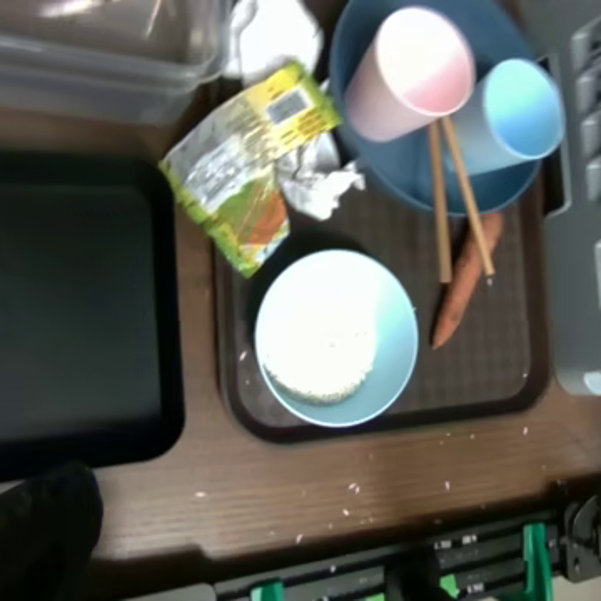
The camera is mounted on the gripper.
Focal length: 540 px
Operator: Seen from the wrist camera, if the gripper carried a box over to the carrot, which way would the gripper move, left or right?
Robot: right
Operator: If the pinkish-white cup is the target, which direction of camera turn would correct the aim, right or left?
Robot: right
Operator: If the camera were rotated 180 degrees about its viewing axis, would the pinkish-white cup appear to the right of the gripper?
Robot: no
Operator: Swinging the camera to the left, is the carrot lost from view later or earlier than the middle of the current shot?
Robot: earlier
